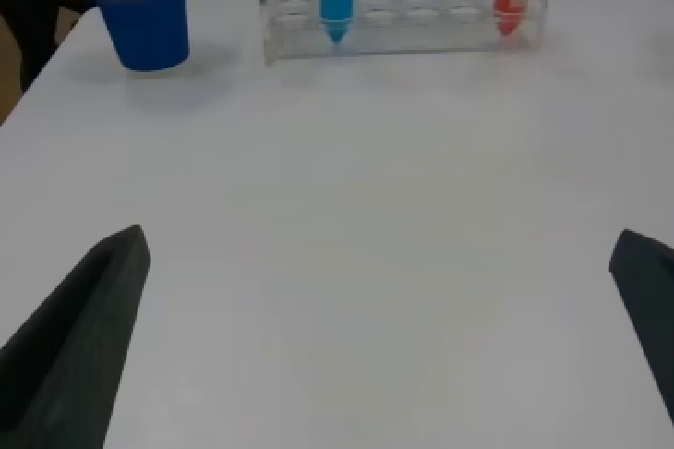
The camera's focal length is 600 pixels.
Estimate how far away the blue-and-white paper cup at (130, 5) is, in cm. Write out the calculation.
True size ≈ 6.4 cm
Opposite edges: (100, 8), (182, 2)
Size in pixels = √((182 − 100)² + (8 − 2)²) = 82 px
Distance from the camera = focal length × true size ÷ size in pixels = 600 × 6.4 ÷ 82 = 46.8 cm
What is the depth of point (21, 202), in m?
0.38
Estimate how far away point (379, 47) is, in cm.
51.7
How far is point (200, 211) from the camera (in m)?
0.37
